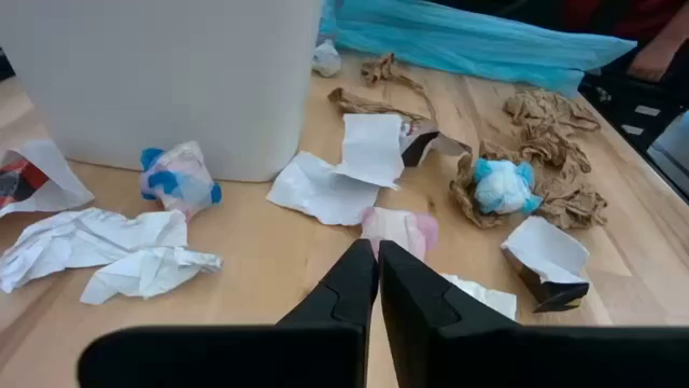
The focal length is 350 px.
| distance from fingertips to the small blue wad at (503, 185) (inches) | 8 |
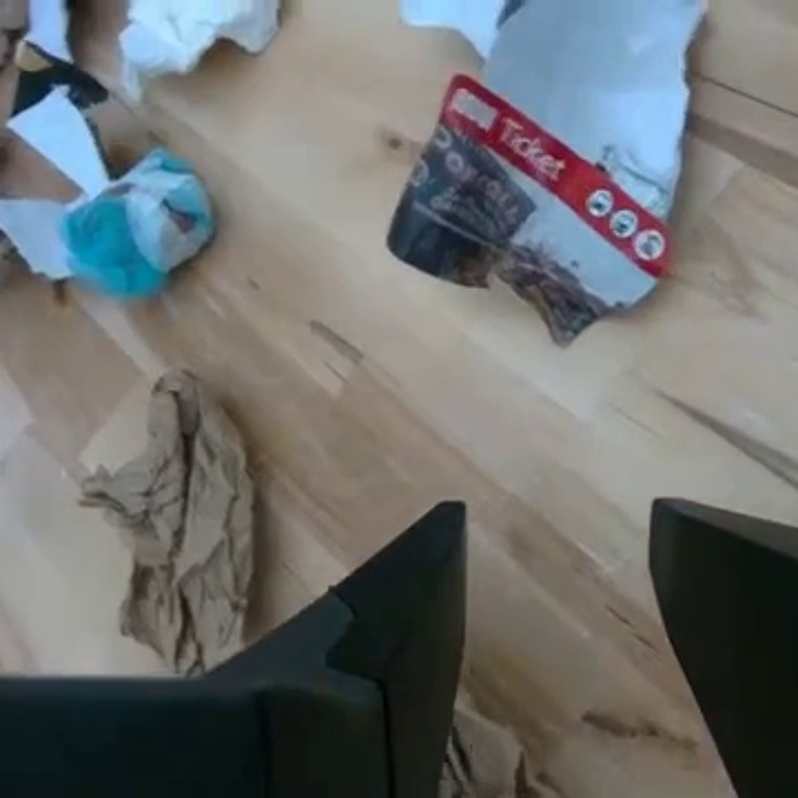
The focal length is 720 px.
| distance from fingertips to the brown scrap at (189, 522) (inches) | 7 |
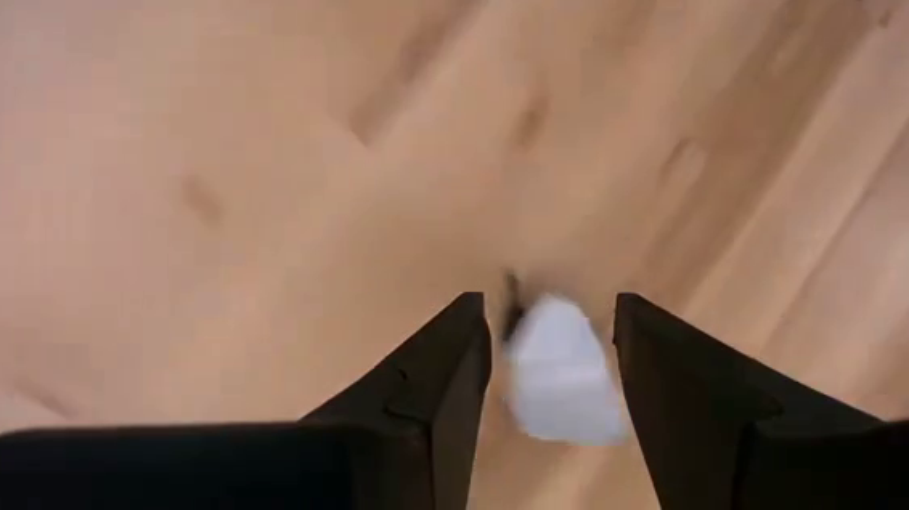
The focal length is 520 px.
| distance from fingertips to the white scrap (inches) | 5 |
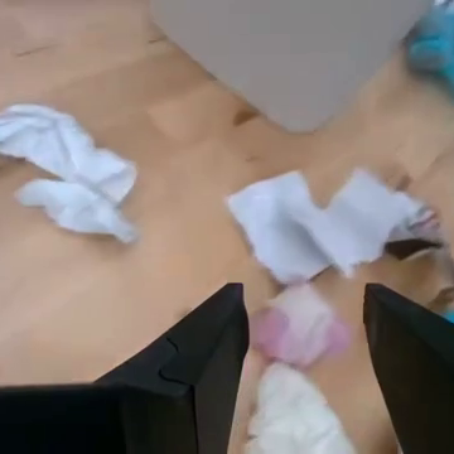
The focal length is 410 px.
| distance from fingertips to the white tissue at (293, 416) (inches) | 6 |
